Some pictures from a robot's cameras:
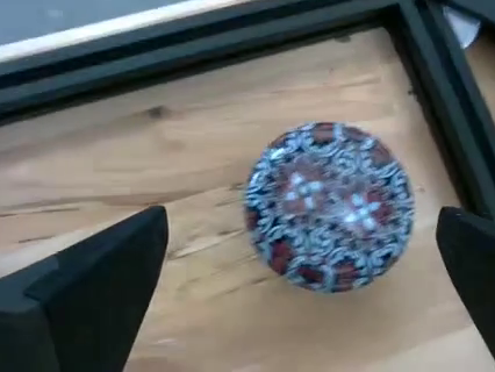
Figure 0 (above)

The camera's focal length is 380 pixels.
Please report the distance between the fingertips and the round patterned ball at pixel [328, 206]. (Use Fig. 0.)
About 2.7 cm.
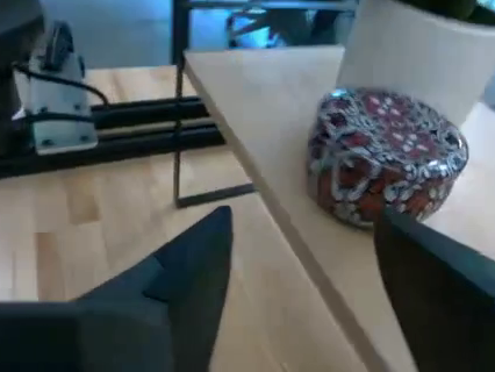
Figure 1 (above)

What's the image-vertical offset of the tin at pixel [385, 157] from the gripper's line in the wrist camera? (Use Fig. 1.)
Up 1.1 cm.
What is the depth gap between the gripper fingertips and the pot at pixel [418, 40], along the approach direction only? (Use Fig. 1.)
About 7.5 cm.
